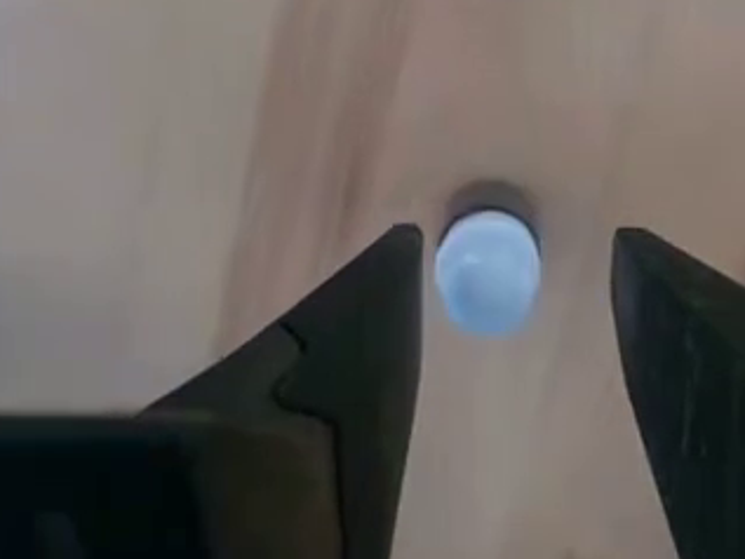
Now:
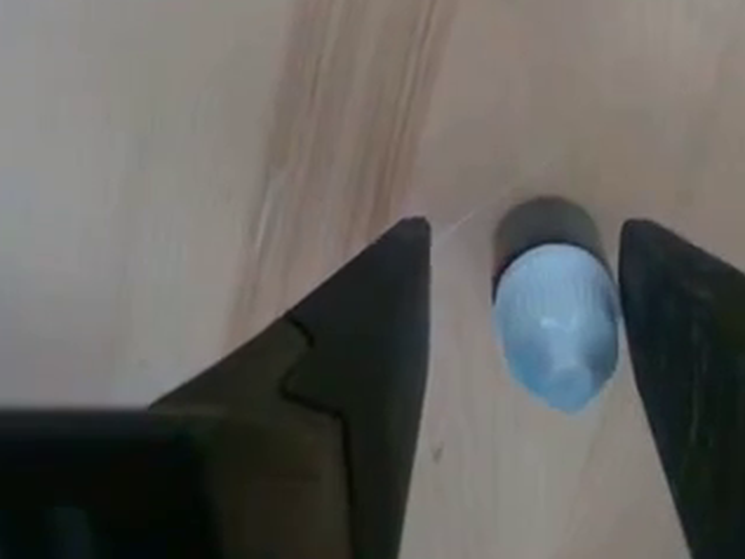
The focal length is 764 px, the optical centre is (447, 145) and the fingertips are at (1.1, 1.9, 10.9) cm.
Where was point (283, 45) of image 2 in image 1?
[268, 55]
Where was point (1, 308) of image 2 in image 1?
[25, 293]
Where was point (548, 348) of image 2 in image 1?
[473, 283]
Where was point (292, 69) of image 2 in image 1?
[276, 76]
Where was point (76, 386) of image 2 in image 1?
[89, 365]
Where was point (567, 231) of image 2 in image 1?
[502, 204]
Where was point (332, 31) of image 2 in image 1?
[309, 41]
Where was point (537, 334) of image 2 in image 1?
[463, 272]
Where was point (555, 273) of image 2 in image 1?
[491, 234]
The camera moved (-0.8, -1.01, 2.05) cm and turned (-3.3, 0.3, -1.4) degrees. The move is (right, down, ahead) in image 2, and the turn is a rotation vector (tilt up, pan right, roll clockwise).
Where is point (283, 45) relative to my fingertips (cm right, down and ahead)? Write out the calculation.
Match in image 1: (268, 55)
Lens distortion: small
With the camera's turn undone = (268, 55) rotated by (3.3, -0.3, 1.4) degrees = (265, 5)
Parallax in y = 5 - 45 = -40 px
Pixels from centre = 5 - 145 = -140 px
Depth = (focal length * move down - pixels from centre * move ahead) / parallax = (764 * (-1.01) - (-140) * 2.05) / (-40) = (-771.64 - (-287)) / (-40) = -484.64 / (-40) = 12.1 cm
Right of the camera = (x - centre x) * depth / focal length = (283 - 447) * 12.1 / 764 = -2.6 cm
Down from the camera = (y - centre y) * depth / focal length = (45 - 145) * 12.1 / 764 = -1.6 cm
Offset = (right, down, depth) - fingertips = (-2.6, -1.6, 12.1) - (1.1, 1.9, 10.9) = (-3.7, -3.5, 1.2) cm
Is that point where the fingertips would close? no
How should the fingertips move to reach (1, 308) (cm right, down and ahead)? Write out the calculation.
Match in image 1: (25, 293)
Lens distortion: small
With the camera's turn undone = (25, 293) rotated by (3.3, -0.3, 1.4) degrees = (21, 238)
Parallax in y = 238 - 308 = -70 px
Pixels from centre = 238 - 145 = 93 px
Depth = (focal length * move down - pixels from centre * move ahead) / parallax = (764 * (-1.01) - 93 * 2.05) / (-70) = (-771.64 - 190.65) / (-70) = -962.29 / (-70) = 13.7 cm
Right of the camera = (x - centre x) * depth / focal length = (1 - 447) * 13.7 / 764 = -8.0 cm
Down from the camera = (y - centre y) * depth / focal length = (308 - 145) * 13.7 / 764 = 2.9 cm
Offset = (right, down, depth) - fingertips = (-8.0, 2.9, 13.7) - (1.1, 1.9, 10.9) = (-9.1, 1.0, 2.8) cm
Is that point where the fingertips would close? no
